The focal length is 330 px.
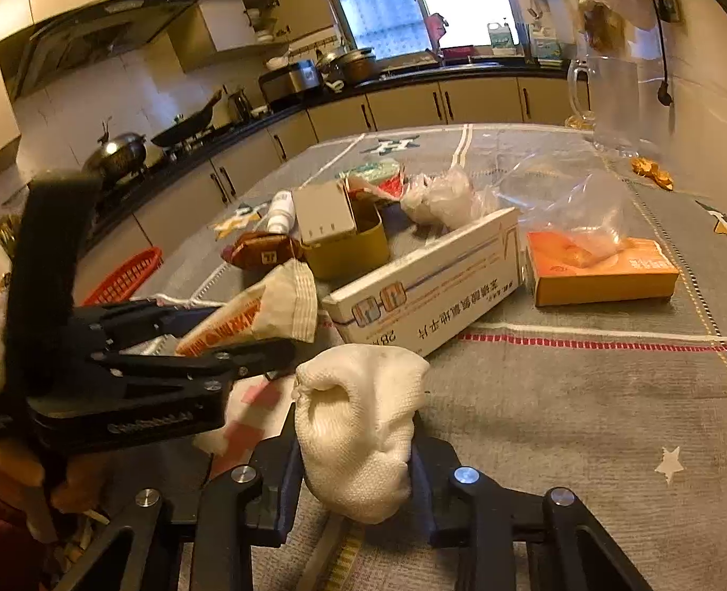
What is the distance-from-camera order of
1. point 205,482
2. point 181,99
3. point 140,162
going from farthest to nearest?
point 181,99, point 140,162, point 205,482

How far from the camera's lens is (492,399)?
0.448ft

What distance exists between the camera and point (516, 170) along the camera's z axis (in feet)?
1.069

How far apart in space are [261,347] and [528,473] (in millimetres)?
139

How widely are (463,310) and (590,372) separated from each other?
7.5 cm

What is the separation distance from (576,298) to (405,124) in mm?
1550

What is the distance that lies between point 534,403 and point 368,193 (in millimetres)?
193

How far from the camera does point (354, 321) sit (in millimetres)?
139

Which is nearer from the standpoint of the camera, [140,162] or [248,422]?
[248,422]

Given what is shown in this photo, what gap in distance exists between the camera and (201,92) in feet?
4.862

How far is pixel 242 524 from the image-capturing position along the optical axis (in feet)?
0.182

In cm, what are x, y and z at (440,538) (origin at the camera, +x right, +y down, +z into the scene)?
(1.8, 5.4, 5.7)

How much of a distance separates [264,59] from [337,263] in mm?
2460

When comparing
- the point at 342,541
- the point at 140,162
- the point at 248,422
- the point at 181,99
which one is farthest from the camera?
the point at 181,99

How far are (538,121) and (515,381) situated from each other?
4.987 feet

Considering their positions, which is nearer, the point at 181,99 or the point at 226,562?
the point at 226,562

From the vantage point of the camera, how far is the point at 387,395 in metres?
0.098

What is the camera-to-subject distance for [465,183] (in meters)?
0.215

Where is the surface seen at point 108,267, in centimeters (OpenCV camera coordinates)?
(-74.8, -10.5, 74.2)

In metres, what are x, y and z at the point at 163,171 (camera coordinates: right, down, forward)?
(-0.721, -0.477, 0.973)

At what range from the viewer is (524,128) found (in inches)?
18.42

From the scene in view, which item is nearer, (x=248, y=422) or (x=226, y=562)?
(x=226, y=562)

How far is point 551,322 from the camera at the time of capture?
0.161 meters
